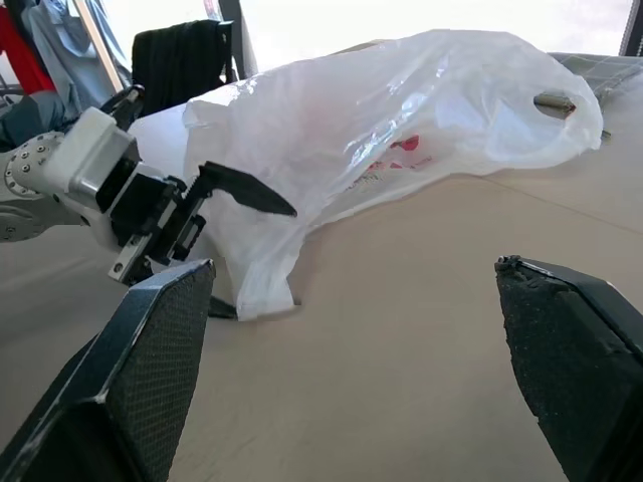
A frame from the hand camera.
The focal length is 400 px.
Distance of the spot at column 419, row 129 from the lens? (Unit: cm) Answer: ~34.8cm
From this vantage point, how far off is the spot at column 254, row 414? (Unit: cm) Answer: ~20.1cm
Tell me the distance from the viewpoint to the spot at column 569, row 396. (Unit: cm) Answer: ~6.9cm
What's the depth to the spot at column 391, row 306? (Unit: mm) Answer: ~244mm
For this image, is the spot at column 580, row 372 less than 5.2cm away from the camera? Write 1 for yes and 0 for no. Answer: 0
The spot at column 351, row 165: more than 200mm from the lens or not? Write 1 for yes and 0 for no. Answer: 1
